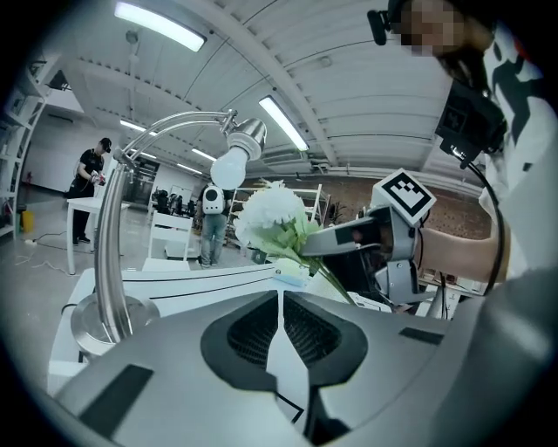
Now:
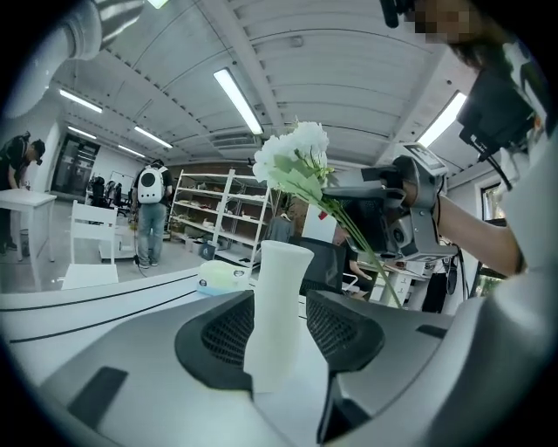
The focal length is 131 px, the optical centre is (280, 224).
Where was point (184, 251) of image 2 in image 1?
[239, 256]
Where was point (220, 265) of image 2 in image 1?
[287, 261]
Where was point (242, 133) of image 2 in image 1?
[289, 150]
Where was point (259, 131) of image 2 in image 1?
[305, 147]
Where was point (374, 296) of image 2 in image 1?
[421, 310]
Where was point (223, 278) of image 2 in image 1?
[292, 269]
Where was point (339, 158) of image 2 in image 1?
[384, 165]
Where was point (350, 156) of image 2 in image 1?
[396, 162]
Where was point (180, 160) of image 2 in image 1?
hidden
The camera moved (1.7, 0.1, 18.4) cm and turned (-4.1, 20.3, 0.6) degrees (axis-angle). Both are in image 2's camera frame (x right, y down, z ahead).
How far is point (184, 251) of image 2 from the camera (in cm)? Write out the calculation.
Same point in image 1: (239, 256)
Lens distortion: too large to triangulate
Depth ≈ 244.8 cm
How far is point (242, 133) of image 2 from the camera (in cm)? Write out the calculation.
Same point in image 1: (289, 150)
Lens distortion: too large to triangulate
Depth ≈ 251.9 cm
